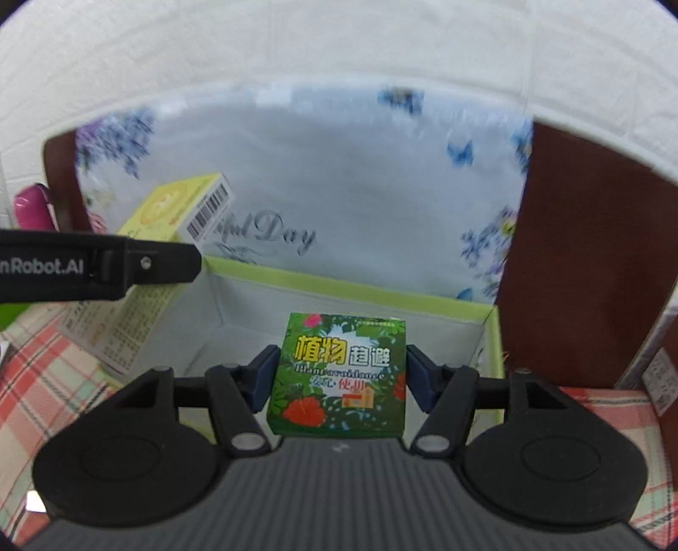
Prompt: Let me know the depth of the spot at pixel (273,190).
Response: About 0.218 metres

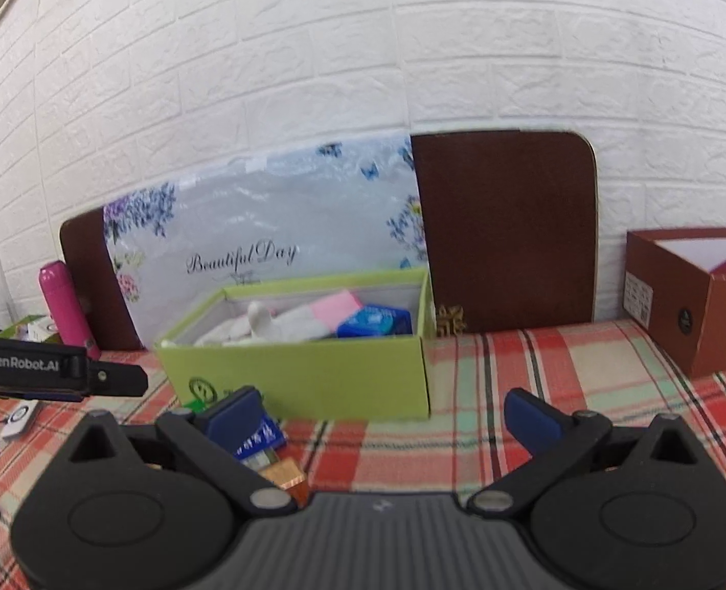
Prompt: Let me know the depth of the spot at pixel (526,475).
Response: About 0.061 metres

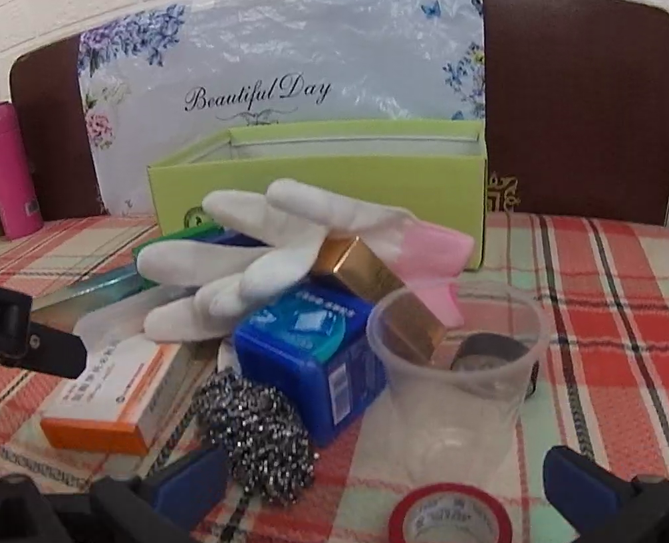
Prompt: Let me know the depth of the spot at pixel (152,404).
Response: About 0.240 metres

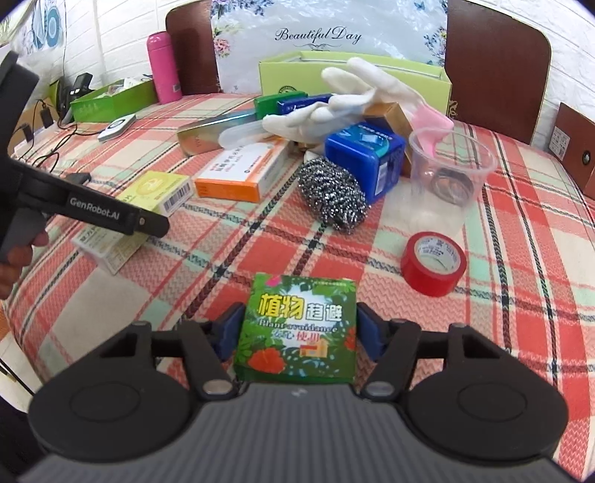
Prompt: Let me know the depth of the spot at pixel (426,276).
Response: About 0.163 metres

